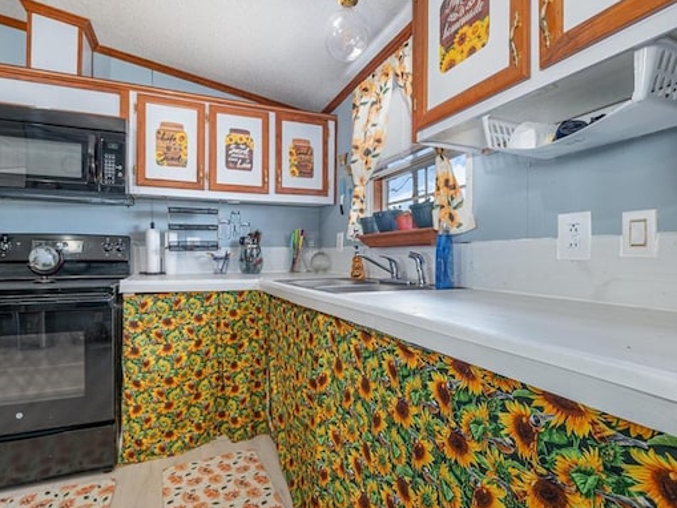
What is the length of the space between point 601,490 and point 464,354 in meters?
0.24

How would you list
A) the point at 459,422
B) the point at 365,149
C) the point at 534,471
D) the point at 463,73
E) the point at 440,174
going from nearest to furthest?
the point at 534,471 → the point at 459,422 → the point at 463,73 → the point at 440,174 → the point at 365,149

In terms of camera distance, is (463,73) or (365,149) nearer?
(463,73)

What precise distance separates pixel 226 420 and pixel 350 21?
2.11 meters

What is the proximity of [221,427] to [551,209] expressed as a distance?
1.91 m

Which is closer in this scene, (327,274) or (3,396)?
(3,396)

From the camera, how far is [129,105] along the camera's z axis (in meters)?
2.09

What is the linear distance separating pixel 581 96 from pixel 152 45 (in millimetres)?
2365

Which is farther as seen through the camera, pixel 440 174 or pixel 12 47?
pixel 12 47

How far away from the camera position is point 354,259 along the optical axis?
2.11 meters

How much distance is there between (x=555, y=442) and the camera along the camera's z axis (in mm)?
511

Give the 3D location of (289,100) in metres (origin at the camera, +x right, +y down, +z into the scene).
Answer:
(-0.38, -1.16, 2.71)

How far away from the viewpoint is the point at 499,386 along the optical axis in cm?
60

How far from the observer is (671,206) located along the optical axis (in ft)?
2.86

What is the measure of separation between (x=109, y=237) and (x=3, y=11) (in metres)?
1.47

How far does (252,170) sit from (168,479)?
1817 millimetres

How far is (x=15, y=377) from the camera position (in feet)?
5.02

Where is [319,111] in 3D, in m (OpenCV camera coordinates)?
(-0.16, -1.11, 2.82)

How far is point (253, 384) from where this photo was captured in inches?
80.4

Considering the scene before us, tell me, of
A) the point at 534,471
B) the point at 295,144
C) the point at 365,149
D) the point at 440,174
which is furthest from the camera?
the point at 295,144

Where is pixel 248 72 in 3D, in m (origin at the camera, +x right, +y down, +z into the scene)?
(-0.61, -1.22, 2.39)

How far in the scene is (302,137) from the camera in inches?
101

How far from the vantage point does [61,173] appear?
1852 millimetres
